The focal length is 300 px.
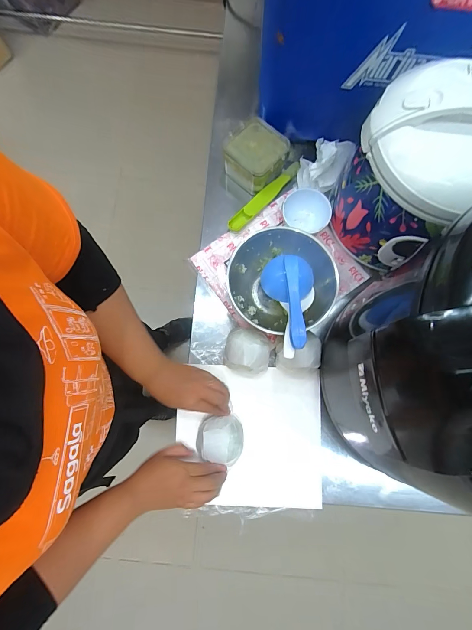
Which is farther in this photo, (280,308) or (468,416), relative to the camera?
(280,308)

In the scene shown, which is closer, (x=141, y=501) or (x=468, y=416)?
(x=468, y=416)

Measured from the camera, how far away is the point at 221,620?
4.188ft

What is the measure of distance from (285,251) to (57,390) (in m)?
0.463

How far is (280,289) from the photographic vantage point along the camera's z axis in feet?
1.855

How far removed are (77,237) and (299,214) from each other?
0.443 metres

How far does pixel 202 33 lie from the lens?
5.886ft

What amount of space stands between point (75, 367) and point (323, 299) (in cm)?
43.0

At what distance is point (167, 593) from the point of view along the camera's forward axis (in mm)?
1344

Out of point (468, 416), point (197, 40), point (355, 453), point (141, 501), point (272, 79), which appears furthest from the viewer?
point (197, 40)

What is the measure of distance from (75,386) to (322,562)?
1435mm

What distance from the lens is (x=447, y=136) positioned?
0.462 m

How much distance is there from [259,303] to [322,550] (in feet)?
4.077

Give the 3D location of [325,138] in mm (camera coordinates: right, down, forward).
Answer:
(187, -362, 684)

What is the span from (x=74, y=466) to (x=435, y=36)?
0.746 meters

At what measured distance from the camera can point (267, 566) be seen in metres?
1.187

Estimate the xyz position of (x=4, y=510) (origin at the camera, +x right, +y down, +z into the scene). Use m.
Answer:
(-0.166, 0.140, 0.198)

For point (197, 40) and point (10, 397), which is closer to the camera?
point (10, 397)

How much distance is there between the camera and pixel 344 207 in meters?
0.570

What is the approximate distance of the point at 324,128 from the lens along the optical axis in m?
0.662

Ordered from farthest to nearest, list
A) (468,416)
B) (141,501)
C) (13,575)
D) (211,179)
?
(211,179) > (141,501) > (13,575) > (468,416)

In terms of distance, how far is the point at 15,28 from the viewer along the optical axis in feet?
6.206

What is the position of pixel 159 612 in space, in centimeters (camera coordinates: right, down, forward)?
(-36.0, 140.4, 128.3)
